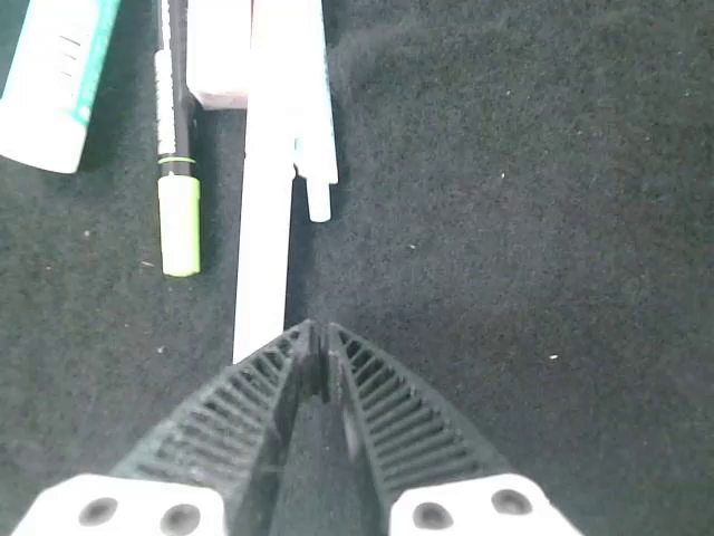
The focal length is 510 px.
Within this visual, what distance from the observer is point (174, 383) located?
142 mm

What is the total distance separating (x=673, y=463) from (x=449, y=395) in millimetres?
64

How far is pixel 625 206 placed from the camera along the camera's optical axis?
143 mm

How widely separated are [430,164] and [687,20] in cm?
8.4

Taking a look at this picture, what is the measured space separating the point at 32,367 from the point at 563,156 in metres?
0.161

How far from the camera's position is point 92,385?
0.142 metres

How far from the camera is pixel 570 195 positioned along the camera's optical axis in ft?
0.469

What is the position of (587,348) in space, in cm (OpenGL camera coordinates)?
(6.6, -2.4, -14.1)

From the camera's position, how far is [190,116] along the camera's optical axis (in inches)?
5.54

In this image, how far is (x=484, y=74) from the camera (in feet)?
0.476

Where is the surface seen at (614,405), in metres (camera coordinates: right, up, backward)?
(0.073, -0.040, -0.140)

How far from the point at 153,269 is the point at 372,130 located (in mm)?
74

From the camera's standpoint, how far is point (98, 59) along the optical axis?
0.141 metres

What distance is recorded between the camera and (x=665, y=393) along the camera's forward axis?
0.460 feet

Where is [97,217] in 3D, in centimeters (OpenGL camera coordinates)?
(-7.2, 1.2, -14.5)

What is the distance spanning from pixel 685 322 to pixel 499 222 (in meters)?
0.058

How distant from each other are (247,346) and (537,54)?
0.376ft

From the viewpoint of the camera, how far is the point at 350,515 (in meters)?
0.140
